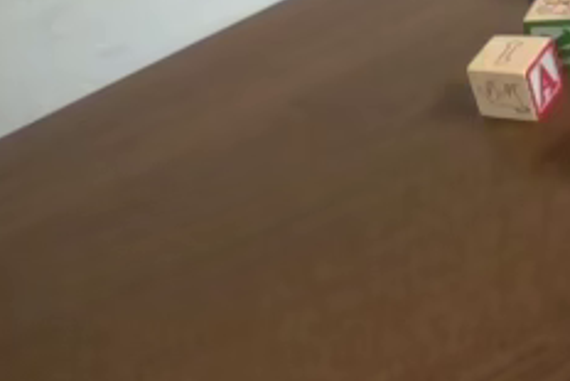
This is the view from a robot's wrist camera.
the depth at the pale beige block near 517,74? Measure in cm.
37
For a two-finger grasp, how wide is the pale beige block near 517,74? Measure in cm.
4
